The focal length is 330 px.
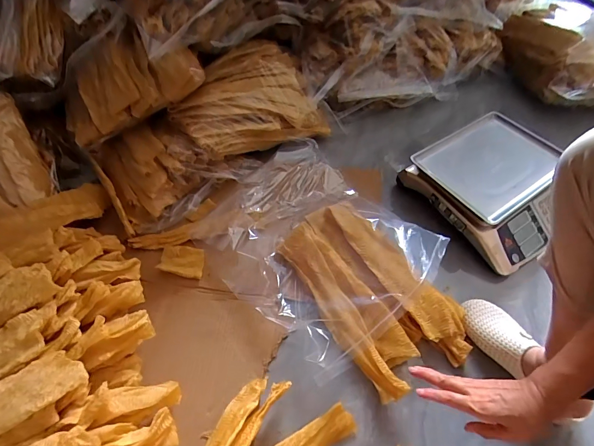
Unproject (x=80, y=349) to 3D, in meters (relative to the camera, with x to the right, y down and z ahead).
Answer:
(-0.351, 0.205, 0.531)

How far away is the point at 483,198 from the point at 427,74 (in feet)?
1.56

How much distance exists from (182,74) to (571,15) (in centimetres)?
122.7

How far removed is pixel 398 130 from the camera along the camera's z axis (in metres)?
1.04

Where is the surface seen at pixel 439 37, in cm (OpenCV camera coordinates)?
(44.7, -58.0, 102.4)

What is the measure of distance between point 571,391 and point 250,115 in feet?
2.56

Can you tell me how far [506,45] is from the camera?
3.544ft

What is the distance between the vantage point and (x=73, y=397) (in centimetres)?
50.1

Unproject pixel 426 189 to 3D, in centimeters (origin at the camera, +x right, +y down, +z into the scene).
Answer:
(31.0, -8.0, 78.3)

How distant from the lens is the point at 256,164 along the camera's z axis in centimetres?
88.8

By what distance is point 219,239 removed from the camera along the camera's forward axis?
76.6 cm

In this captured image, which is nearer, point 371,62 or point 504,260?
point 504,260

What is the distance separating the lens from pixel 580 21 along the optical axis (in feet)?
3.43

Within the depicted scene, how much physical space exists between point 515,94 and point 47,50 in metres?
1.36

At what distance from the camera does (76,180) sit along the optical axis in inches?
34.77

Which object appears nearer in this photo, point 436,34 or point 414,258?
point 414,258

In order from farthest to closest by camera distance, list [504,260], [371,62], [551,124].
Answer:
[551,124] > [371,62] > [504,260]

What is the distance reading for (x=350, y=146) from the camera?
38.54 inches

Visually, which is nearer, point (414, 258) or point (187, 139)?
point (414, 258)

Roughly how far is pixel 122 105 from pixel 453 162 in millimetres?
781

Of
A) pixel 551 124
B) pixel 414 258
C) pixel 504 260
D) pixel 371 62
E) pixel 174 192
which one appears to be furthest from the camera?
pixel 551 124

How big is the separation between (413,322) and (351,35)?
78.3cm

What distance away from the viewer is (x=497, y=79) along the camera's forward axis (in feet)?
3.61
